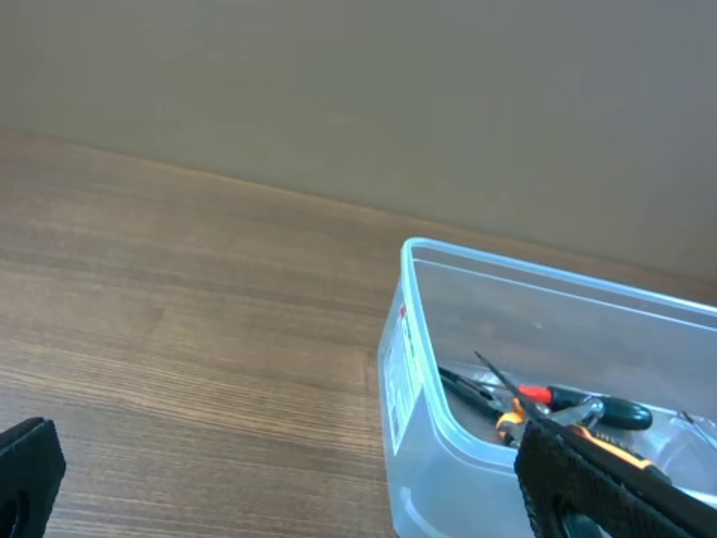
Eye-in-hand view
[INFO] the container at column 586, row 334 L/R of the fingertips: Right
[INFO] forward distance from the gripper tips along the tool axis to the container: 9.1 inches
